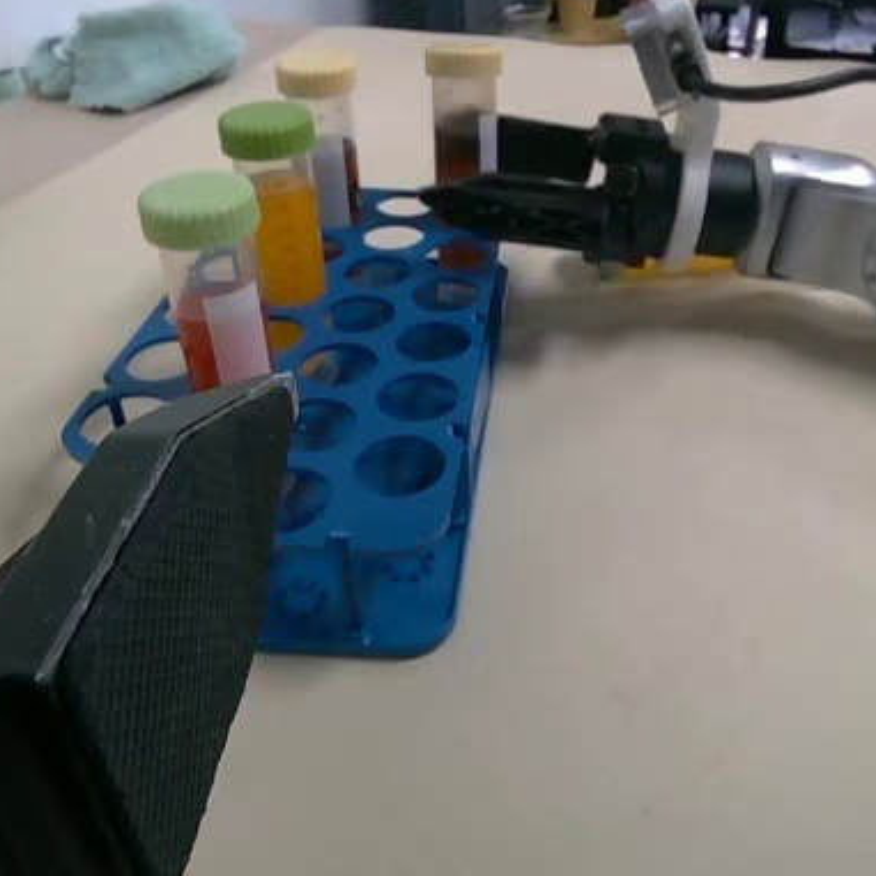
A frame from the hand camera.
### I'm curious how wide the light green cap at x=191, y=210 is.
3.4cm.

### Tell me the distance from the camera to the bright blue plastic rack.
32.1cm.

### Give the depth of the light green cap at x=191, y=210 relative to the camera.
26.0cm.

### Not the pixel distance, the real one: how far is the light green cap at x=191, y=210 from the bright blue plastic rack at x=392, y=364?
9.0cm.

